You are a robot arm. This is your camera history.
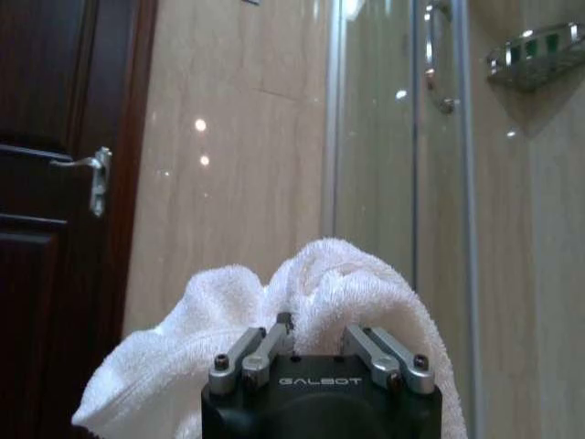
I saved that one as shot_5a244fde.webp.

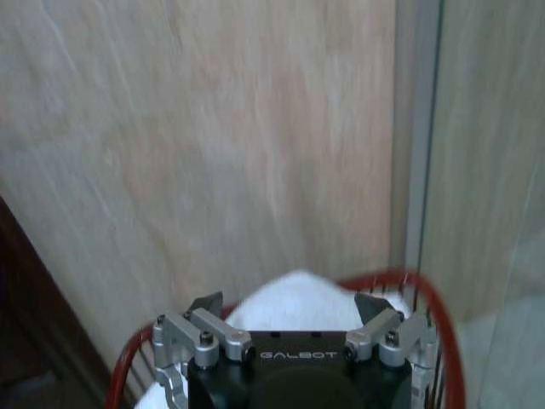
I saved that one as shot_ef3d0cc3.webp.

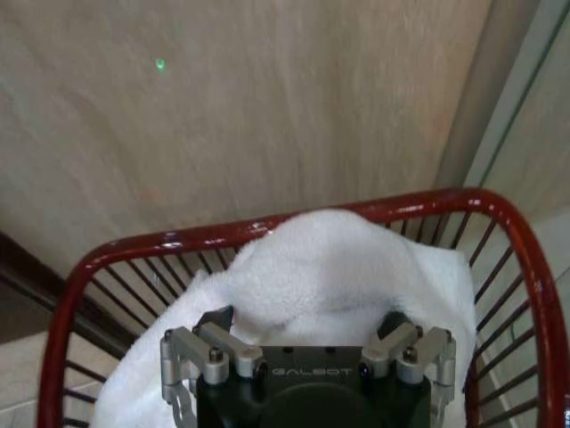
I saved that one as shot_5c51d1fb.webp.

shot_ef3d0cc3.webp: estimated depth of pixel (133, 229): 38 cm
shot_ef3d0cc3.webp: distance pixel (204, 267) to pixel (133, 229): 11 cm
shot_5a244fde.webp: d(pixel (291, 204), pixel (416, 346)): 73 cm
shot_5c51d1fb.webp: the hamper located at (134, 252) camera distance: 28 cm
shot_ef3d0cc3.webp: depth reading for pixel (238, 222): 40 cm
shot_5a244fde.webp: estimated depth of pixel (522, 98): 126 cm
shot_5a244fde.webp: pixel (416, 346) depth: 17 cm
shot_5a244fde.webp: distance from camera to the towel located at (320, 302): 17 cm
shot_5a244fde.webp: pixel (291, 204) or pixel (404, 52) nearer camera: pixel (404, 52)
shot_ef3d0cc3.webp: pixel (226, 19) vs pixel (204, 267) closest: pixel (226, 19)
